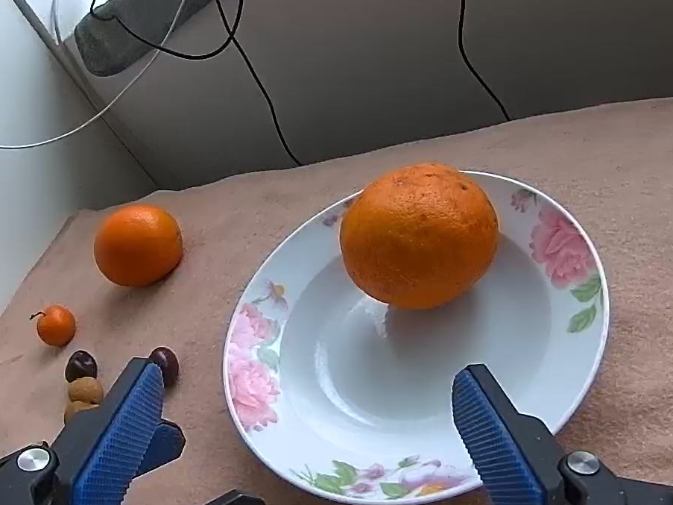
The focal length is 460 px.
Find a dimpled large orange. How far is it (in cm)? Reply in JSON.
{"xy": [418, 245], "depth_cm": 17.9}
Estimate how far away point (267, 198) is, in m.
0.36
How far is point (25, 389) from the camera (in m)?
0.34
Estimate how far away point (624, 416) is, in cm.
14.1
